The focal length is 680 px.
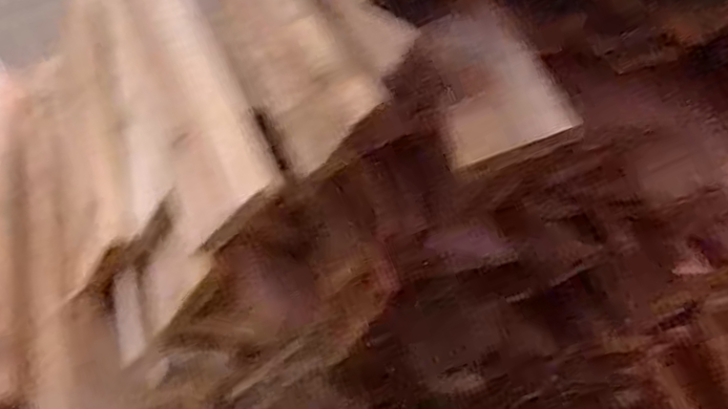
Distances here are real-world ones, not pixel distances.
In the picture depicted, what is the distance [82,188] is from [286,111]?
258 millimetres

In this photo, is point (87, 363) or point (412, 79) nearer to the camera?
point (412, 79)

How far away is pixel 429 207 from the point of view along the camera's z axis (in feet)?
2.27

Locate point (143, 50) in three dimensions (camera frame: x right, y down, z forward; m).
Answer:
(-0.219, -0.153, 0.655)

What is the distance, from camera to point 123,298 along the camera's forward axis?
1.891 ft

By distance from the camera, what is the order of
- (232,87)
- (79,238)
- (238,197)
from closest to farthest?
(238,197)
(232,87)
(79,238)

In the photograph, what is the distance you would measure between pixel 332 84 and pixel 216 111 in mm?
103

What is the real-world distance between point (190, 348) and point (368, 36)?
11.46 inches

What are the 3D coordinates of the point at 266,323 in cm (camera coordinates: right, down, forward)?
(-8.7, 10.4, 60.4)

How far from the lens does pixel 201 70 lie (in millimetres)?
578

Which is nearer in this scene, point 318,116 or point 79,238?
point 318,116

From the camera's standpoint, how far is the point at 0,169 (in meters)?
0.80

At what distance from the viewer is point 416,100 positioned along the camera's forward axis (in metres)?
0.51

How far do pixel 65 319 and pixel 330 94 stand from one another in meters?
0.35

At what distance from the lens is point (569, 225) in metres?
0.74

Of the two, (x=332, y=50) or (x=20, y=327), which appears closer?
(x=332, y=50)

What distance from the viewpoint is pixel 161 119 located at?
1.932 ft

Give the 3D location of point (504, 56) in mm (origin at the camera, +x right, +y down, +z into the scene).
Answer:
(109, -116, 525)

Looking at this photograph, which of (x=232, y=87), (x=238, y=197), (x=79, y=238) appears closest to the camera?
(x=238, y=197)

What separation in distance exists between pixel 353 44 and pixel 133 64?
0.26 m

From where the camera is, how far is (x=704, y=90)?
0.65m

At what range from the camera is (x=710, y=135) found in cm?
66.7

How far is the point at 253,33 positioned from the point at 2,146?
0.44 metres
